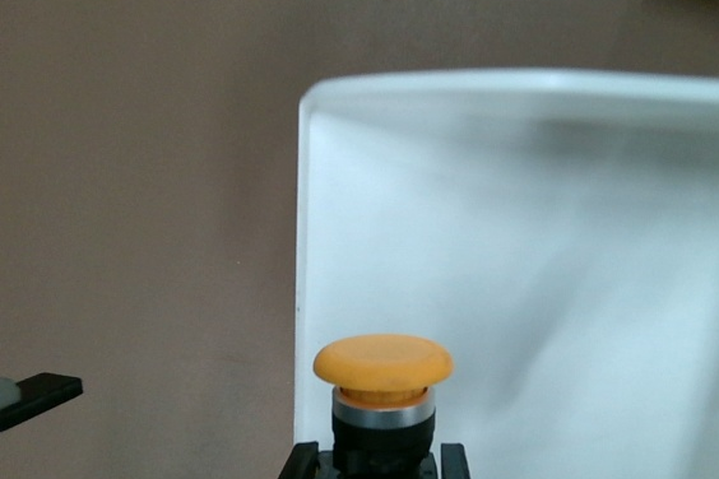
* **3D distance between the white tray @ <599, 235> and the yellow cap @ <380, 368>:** 11.5 cm.
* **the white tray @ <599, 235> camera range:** 19.7 cm.
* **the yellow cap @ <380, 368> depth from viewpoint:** 13.1 cm.
